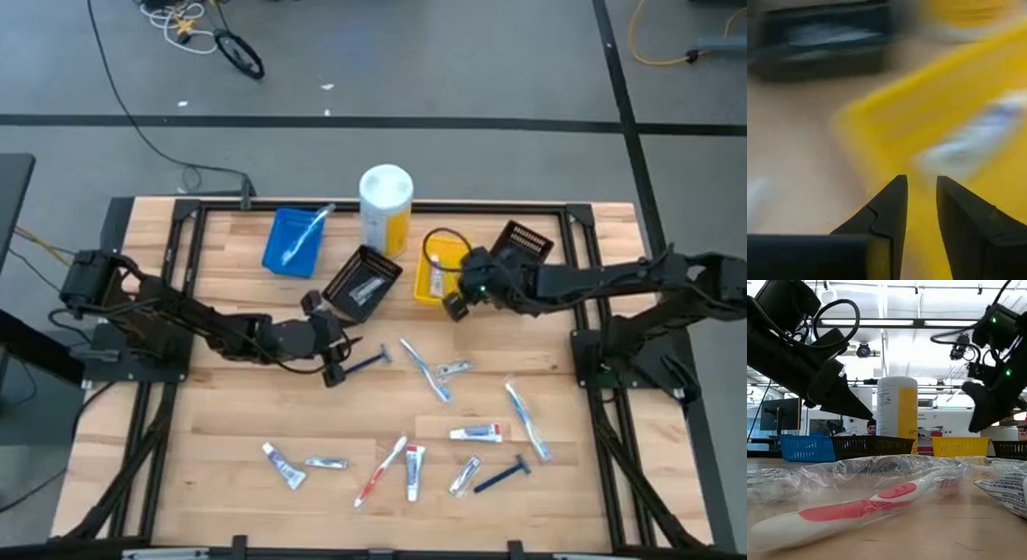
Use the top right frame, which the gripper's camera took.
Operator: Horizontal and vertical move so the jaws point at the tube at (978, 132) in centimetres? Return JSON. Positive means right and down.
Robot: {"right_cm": 4.1, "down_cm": -0.1}
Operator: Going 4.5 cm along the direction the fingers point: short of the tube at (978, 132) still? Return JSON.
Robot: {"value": true}
